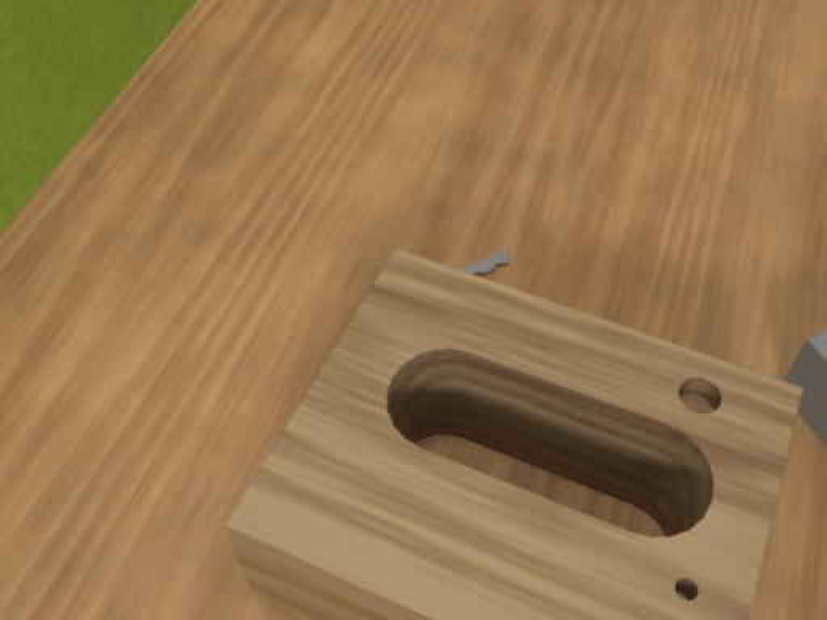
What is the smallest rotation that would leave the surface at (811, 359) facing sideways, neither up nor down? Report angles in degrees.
1

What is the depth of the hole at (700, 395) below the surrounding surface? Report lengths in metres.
0.01

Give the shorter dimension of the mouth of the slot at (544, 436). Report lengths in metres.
0.04

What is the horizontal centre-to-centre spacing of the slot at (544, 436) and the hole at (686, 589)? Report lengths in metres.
0.06

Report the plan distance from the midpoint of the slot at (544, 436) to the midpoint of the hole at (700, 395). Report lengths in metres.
0.05

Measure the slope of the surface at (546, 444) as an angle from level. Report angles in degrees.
90

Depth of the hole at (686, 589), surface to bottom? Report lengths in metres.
0.01

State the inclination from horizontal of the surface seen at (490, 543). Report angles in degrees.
0

